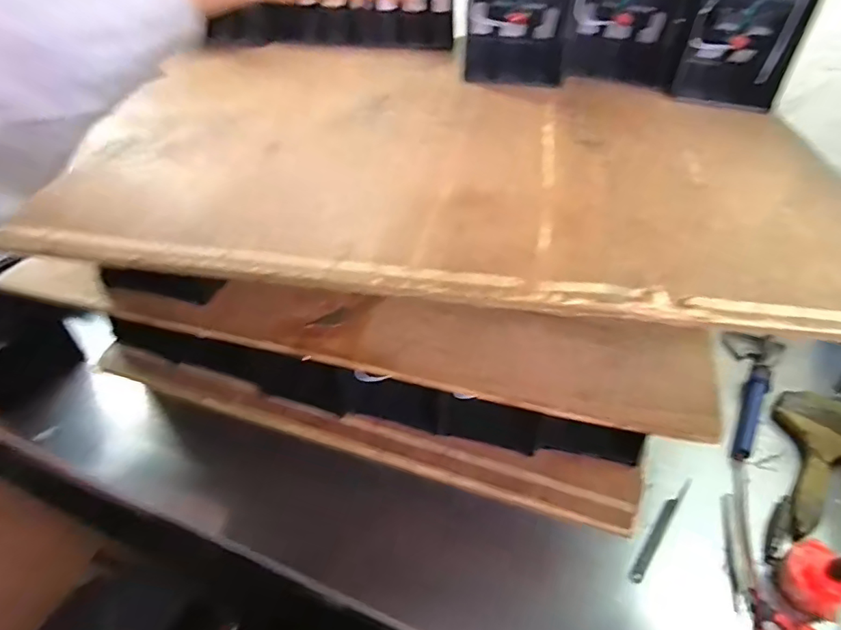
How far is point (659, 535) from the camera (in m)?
0.46
